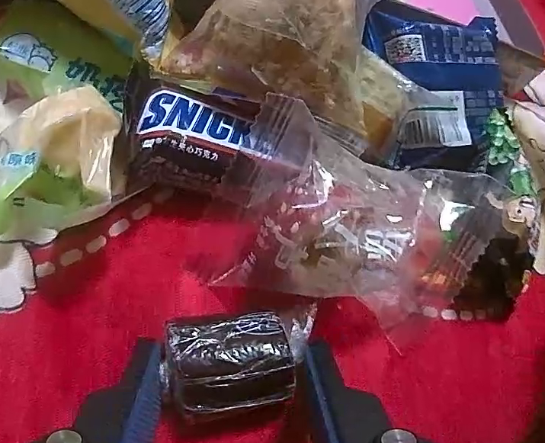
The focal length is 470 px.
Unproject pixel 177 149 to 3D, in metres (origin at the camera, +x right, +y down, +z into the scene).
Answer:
(-0.025, -0.019, 0.121)

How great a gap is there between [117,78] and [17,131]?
0.040 meters

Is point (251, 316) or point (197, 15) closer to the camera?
point (251, 316)

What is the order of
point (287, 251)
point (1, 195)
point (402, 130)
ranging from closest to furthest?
point (1, 195), point (287, 251), point (402, 130)

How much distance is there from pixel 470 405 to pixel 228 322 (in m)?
0.098

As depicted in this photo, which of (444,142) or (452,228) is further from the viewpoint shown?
(444,142)

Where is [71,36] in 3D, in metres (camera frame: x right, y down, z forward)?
(-0.064, -0.060, 0.134)

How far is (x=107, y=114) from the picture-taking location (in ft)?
0.377

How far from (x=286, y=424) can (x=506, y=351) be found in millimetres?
95

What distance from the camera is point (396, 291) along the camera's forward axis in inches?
4.96

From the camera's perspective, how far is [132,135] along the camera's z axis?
118 mm

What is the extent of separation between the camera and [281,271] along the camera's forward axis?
0.395 feet

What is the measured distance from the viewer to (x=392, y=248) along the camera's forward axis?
11.7 centimetres

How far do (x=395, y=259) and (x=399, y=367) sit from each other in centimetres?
4.5

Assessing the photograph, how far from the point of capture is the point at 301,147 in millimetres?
122

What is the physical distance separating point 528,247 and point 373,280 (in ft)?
0.254

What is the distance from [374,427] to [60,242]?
91mm

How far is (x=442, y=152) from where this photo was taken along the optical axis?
0.550ft

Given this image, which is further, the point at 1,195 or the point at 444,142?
the point at 444,142

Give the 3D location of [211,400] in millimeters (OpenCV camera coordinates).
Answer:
(-14, 42, 103)

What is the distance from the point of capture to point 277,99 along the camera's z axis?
5.06 inches

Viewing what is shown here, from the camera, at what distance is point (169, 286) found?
0.422 ft

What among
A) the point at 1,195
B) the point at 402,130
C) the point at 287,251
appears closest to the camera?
the point at 1,195
